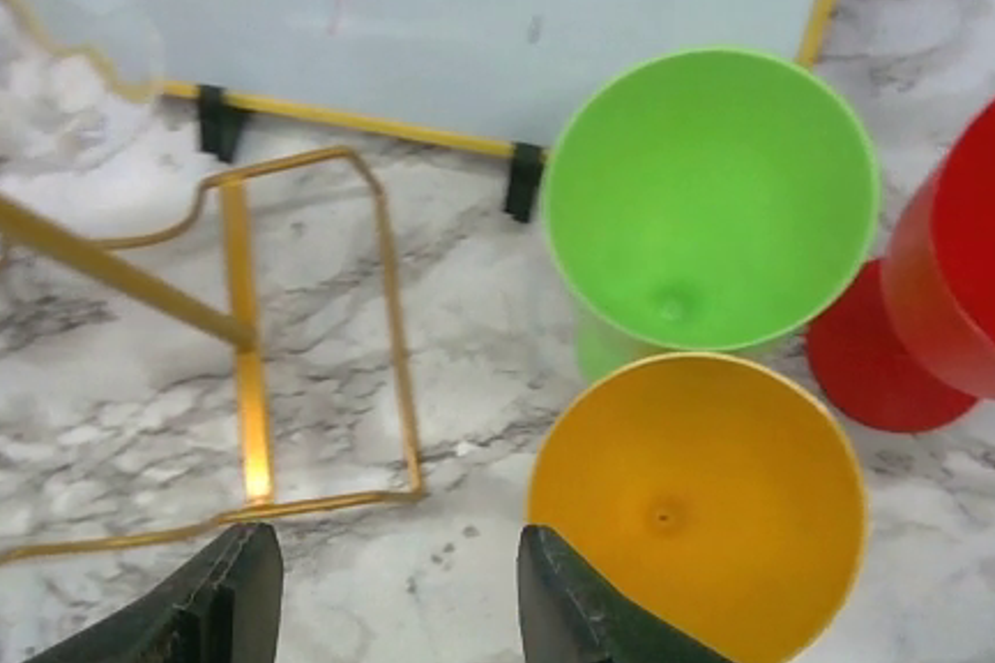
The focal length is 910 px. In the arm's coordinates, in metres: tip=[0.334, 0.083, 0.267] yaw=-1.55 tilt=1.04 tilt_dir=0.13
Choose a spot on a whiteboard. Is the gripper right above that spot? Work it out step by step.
Whiteboard: at (459, 5)
Going straight down, the gripper lands at: (533, 565)
Error right in the image: about -0.014 m
Error up in the image: about 0.219 m
Image right, in the arm's axes = (cos(yaw), sin(yaw)) = (cos(-1.55), sin(-1.55)) = (0.021, -1.000)
Image up, in the arm's axes = (-sin(yaw), cos(yaw)) = (1.000, 0.021)
Move = error right * image right + error up * image up = -0.014 * (0.021, -1.000) + 0.219 * (1.000, 0.021) = (0.219, 0.019) m
Target = tip + move = (0.334, 0.083) + (0.219, 0.019) = (0.553, 0.102) m
Distance to move = sqrt(0.219^2 + 0.019^2) = 0.220 m
Lined up (within 0.02 m)? 0.220 >= 0.02, so no
